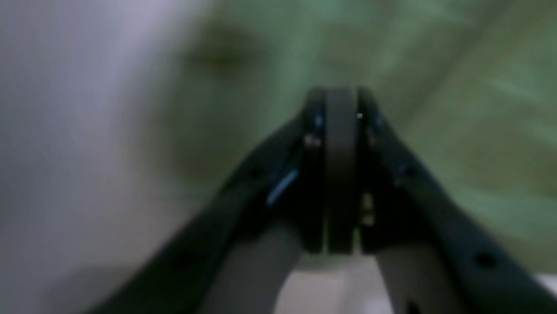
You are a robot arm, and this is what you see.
Input: the depth at the spot at pixel (77, 146) in centimetres?
Output: 22.0 centimeters
Input: Between the spot at pixel (385, 250) and the spot at pixel (169, 47), which is nearer the lens?
Output: the spot at pixel (385, 250)
Input: From this vantage point, how far off is the spot at pixel (62, 167) in centimetres?
Output: 22.0 centimeters
Input: Is the spot at pixel (330, 112) less than 20 centimeters away from where the picture was taken? True or false?
Output: true
Input: Compute the depth of the spot at pixel (65, 132) in camera coordinates. I need it in centimetres.
Output: 22.1 centimeters
Input: What's the camera depth reading for the spot at pixel (273, 148) in centimetres?
Output: 9.5 centimeters
